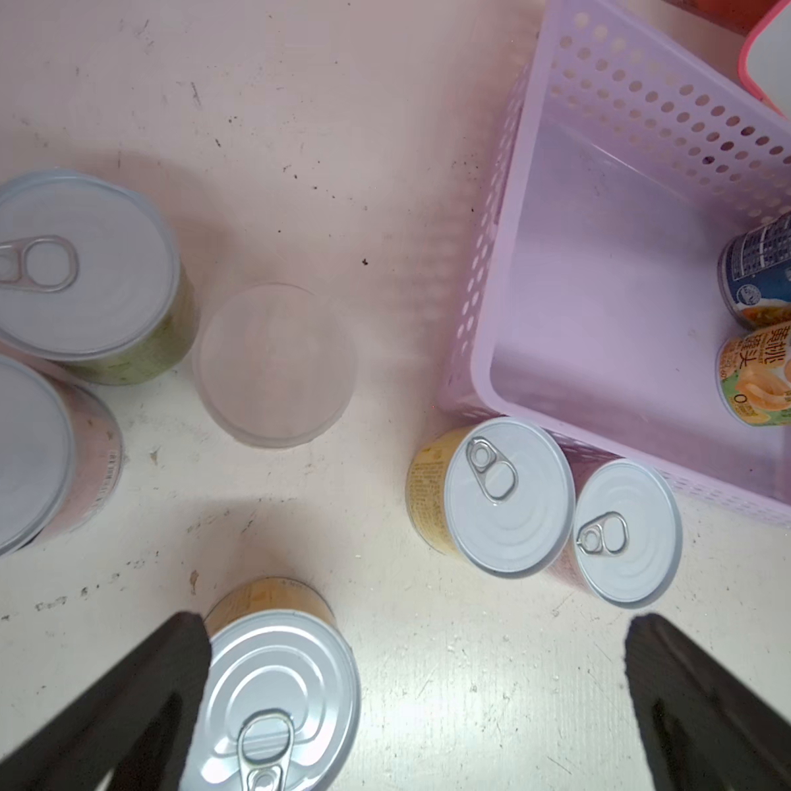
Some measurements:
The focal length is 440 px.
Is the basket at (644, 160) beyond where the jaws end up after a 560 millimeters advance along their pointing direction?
nope

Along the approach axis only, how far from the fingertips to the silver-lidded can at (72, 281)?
It's 11.2 centimeters.

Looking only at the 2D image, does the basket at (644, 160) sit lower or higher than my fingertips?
The basket at (644, 160) is higher in the 2D image.

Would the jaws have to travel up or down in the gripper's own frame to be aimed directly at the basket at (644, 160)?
To aim directly at the basket at (644, 160), the end effector must shift, in its own frame, up.

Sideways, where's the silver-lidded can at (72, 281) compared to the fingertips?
For the silver-lidded can at (72, 281): 13.5 centimeters to the left.

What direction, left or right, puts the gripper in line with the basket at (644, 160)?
Confirmed: right.

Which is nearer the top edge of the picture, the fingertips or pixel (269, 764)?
The fingertips are closer to the top edge than pixel (269, 764).

